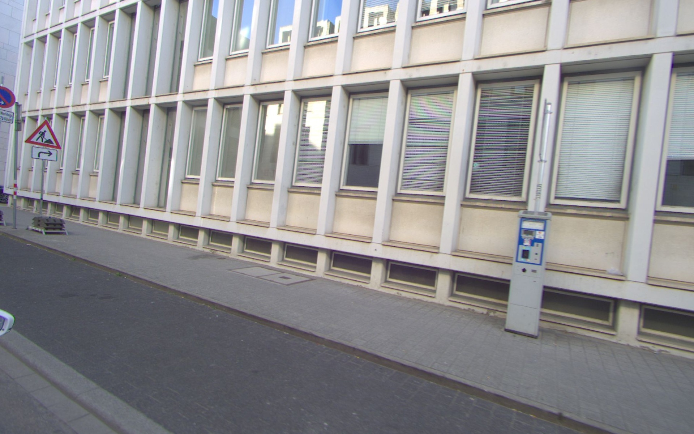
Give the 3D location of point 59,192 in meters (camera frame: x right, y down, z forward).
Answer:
(-11.24, -1.28, 13.86)

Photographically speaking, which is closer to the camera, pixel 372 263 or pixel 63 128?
pixel 372 263

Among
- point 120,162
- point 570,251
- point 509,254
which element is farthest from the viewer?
point 120,162

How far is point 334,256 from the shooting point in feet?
24.9

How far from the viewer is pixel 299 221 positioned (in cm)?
800

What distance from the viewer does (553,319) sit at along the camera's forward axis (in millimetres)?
5494

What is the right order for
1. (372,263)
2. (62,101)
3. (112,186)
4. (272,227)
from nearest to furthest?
(372,263)
(272,227)
(112,186)
(62,101)

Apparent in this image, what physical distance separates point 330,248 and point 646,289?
5.02 m

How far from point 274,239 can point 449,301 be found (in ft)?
13.1

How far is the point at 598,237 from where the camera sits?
207 inches

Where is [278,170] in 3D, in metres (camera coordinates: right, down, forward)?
(-1.57, -1.22, 8.05)

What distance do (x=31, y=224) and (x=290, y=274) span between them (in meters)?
9.97

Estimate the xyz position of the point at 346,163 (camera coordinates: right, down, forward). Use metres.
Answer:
(-0.05, -1.29, 7.56)

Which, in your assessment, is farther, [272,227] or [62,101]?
[62,101]

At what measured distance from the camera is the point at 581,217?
212 inches

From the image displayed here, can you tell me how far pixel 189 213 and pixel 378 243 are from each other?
226 inches

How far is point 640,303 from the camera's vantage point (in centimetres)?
490

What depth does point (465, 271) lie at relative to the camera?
19.5ft

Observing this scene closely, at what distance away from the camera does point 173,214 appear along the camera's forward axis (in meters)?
9.86

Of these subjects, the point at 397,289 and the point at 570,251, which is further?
the point at 397,289

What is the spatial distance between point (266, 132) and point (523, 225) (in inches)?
249

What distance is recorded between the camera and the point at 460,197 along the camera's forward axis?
6143 millimetres

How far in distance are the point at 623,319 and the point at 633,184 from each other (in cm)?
183
